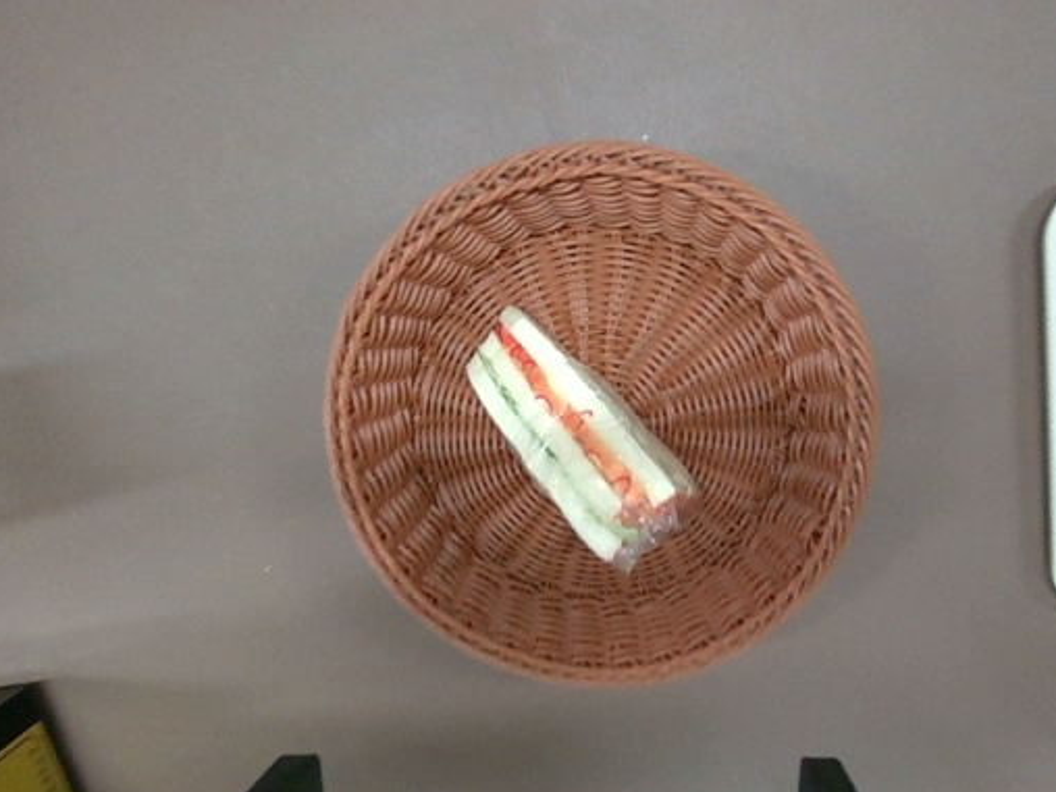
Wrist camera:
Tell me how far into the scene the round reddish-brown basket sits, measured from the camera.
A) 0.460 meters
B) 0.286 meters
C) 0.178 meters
A) 0.460 meters
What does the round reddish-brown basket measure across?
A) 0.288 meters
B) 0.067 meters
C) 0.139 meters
A) 0.288 meters
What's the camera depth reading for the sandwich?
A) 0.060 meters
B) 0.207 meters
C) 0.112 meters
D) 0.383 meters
D) 0.383 meters
